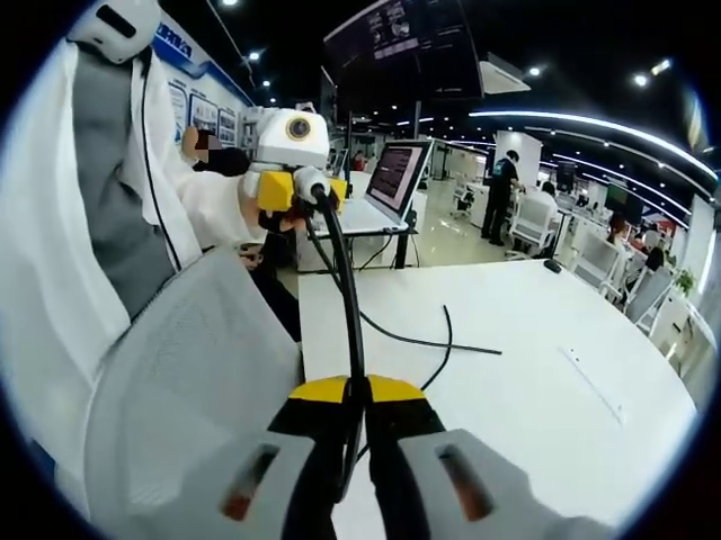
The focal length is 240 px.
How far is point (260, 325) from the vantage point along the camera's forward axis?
0.335 m

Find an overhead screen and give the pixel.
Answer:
(400, 45)

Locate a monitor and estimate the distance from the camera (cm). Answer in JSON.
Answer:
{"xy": [394, 174], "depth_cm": 68.3}

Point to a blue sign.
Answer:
[175,39]

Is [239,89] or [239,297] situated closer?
[239,297]

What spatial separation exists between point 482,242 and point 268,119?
12.372ft

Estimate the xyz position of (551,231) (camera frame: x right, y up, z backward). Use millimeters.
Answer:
(2461, 533, -2309)

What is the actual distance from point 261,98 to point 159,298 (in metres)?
5.046

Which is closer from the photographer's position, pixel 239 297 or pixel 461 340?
pixel 239 297

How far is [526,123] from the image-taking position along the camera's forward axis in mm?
3897

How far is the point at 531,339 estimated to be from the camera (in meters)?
0.446

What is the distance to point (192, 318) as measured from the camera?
205mm

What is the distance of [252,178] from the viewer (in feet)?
0.544

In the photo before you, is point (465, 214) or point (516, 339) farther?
point (465, 214)

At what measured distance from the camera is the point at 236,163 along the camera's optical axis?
710 mm

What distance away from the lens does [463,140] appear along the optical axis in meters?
4.906

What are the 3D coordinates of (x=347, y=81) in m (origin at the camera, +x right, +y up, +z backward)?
(-0.047, 0.697, -0.661)

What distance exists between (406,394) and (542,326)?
2.018 ft

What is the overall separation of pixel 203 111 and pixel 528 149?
675.8 centimetres

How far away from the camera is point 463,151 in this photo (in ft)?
15.682
